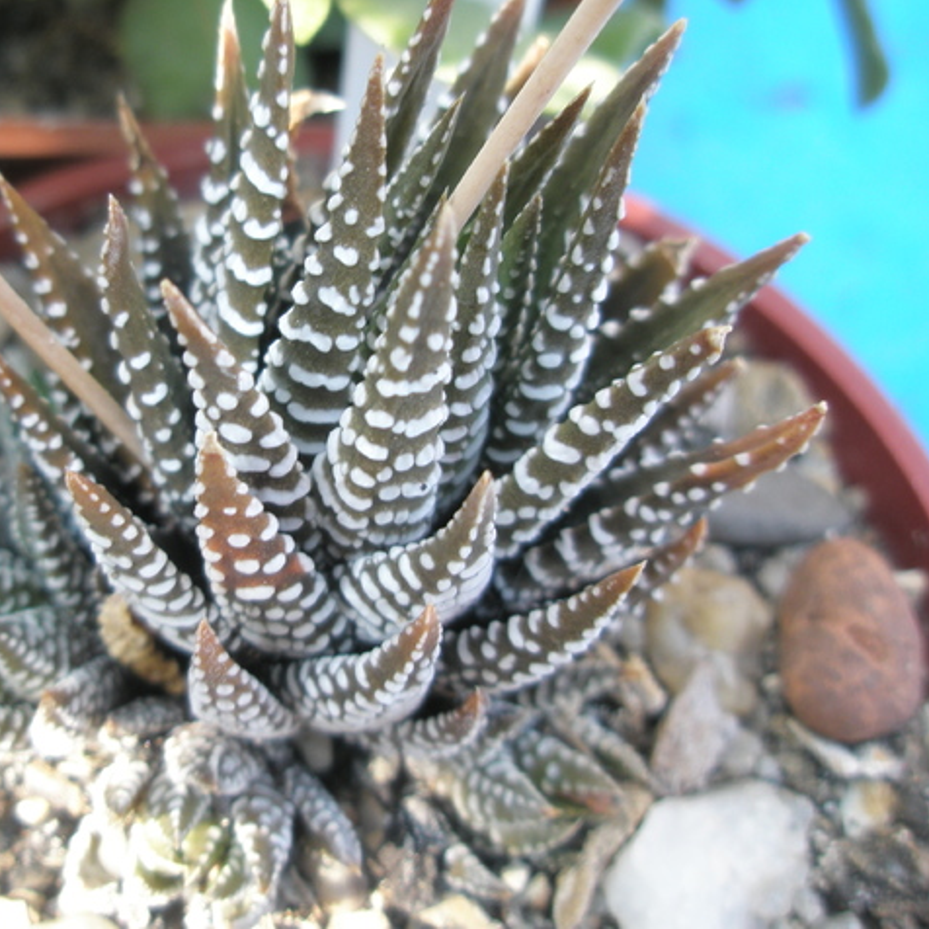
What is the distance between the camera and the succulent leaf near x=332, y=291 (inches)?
I'd estimate 5.0 inches.

